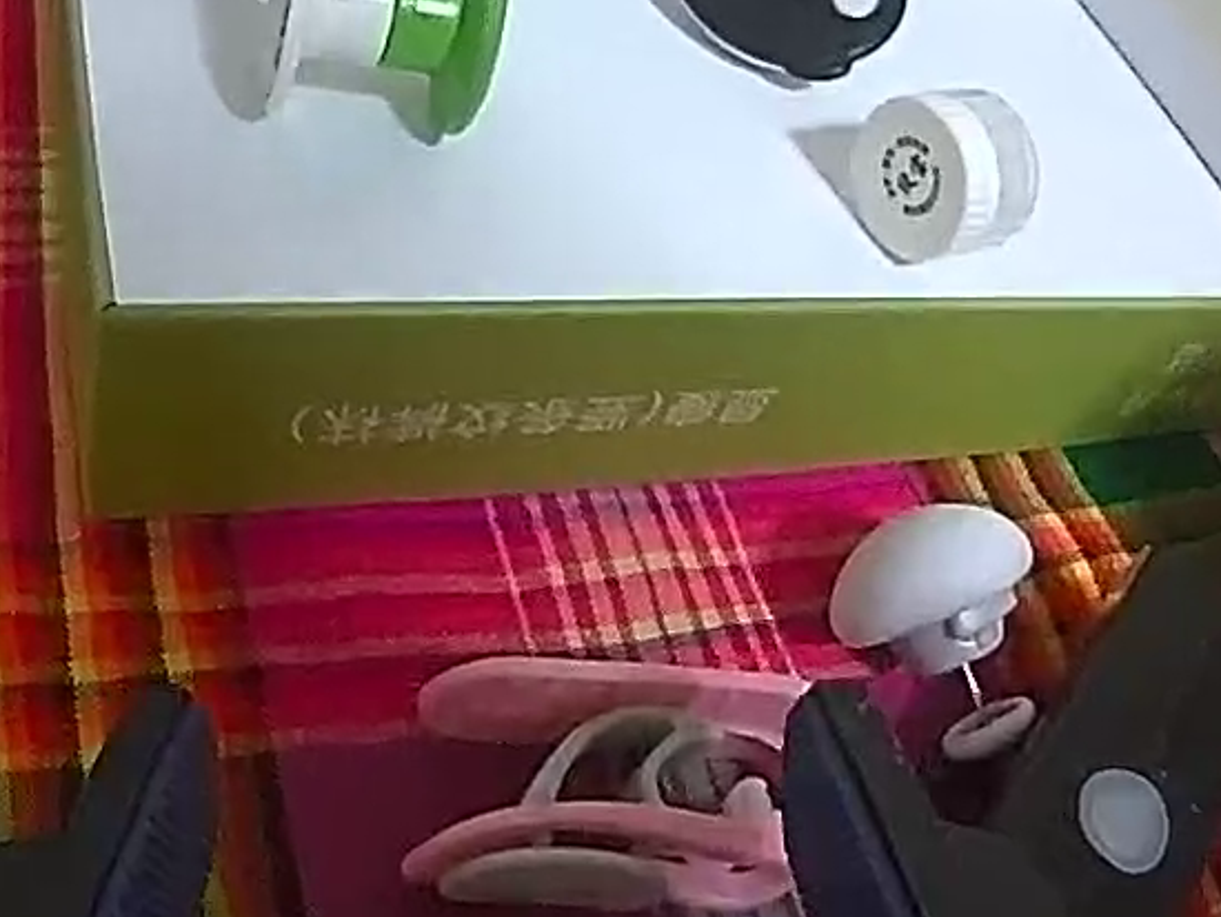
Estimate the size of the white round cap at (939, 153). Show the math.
Actual span ~ 2.6 cm
Opposite edges: (927, 93), (959, 254)
Span in pixels = sqrt((959 - 927)**2 + (254 - 93)**2) = 164 px
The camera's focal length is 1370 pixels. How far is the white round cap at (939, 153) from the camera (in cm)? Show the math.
Distance = focal length * actual span / span in pixels = 1370 * 2.6 / 164 = 21.7 cm
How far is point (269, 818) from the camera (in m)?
0.134
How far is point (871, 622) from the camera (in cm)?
15.6
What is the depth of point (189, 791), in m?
0.099
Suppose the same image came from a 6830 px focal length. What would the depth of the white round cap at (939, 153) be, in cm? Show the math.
Distance = focal length * actual span / span in pixels = 6830 * 2.6 / 164 = 108.3 cm
